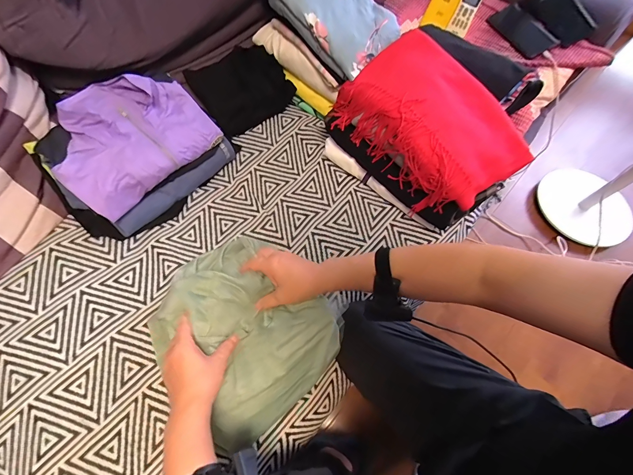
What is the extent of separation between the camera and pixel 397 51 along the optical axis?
62.7cm

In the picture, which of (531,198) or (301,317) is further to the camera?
(531,198)

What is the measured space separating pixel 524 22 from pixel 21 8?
1.067 meters

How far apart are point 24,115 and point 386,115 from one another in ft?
2.267

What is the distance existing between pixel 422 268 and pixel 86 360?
0.574 m

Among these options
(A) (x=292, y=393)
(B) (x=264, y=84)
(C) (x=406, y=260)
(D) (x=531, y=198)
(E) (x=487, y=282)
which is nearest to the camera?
(E) (x=487, y=282)

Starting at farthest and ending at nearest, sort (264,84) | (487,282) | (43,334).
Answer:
(264,84) → (43,334) → (487,282)

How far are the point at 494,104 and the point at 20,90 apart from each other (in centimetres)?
88.9

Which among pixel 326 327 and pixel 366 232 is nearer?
pixel 326 327

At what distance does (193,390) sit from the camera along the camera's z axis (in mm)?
399

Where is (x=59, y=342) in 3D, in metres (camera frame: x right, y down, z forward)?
(-0.443, 0.181, 0.530)

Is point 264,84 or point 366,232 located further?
point 264,84

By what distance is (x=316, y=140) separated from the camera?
772 mm

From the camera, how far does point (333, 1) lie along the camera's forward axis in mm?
628

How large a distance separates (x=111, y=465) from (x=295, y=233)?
0.499 metres

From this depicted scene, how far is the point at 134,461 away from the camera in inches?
19.11

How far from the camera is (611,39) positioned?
760 millimetres

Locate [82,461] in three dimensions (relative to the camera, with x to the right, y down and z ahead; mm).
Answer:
(-364, 348, 479)

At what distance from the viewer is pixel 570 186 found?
1.350 m

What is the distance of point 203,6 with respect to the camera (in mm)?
661

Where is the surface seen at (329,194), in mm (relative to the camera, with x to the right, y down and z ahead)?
(30, -100, 710)

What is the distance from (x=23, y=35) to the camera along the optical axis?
1.743ft

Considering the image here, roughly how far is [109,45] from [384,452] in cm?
106.6
